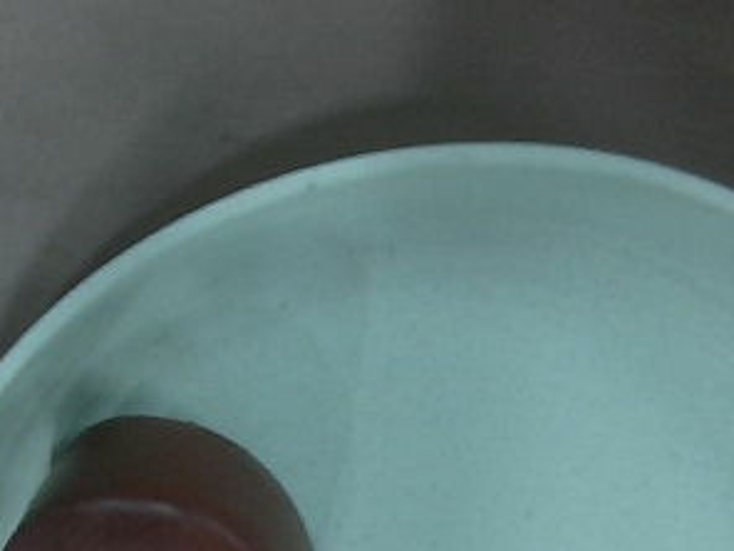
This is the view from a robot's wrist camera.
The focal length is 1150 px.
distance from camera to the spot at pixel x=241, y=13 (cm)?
roughly 18.9 centimetres
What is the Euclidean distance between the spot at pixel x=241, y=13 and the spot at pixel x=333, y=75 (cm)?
roughly 1.8 centimetres
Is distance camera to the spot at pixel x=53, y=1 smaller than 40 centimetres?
yes
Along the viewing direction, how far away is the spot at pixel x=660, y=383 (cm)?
roughly 21.2 centimetres
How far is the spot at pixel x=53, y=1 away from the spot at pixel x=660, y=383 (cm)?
roughly 12.5 centimetres
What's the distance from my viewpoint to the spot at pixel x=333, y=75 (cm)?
roughly 19.3 centimetres
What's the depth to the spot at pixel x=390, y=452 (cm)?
roughly 21.2 centimetres
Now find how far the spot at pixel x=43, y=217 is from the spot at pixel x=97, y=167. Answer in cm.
roughly 1.3 centimetres
